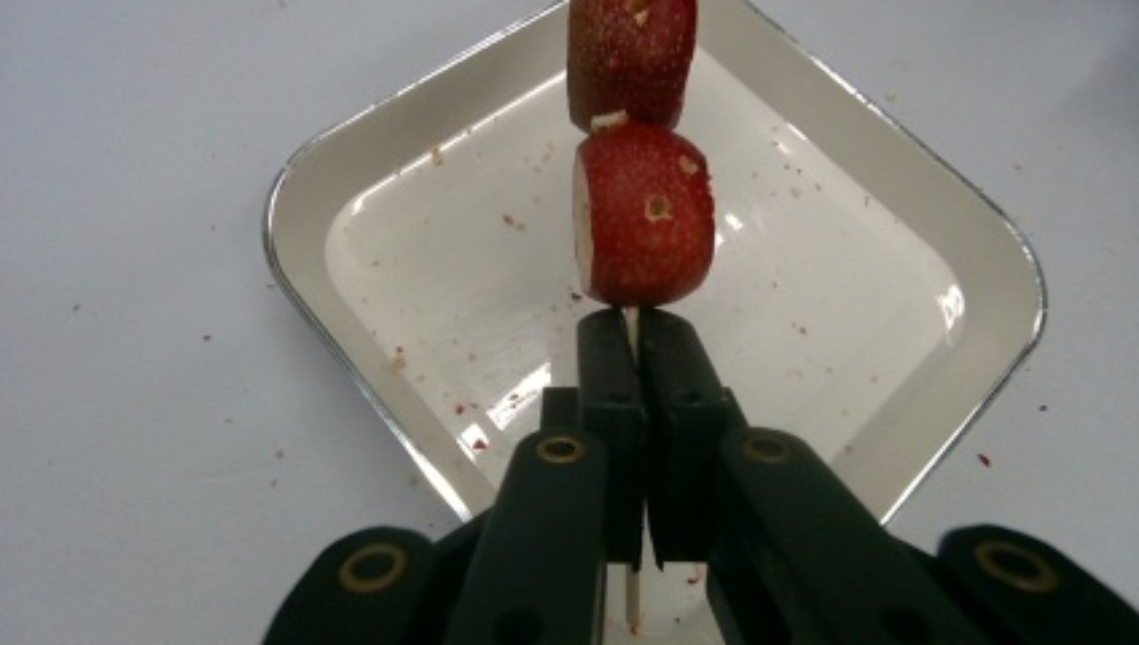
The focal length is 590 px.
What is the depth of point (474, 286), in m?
0.15
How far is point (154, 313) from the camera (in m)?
0.14
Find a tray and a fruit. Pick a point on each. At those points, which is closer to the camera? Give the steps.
Tray: pixel (863, 310), depth ≈ 15.5 cm
Fruit: pixel (629, 33), depth ≈ 8.9 cm
Compare the depths: 8.9 < 15.5
Closer to the camera: fruit
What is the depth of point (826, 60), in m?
0.19
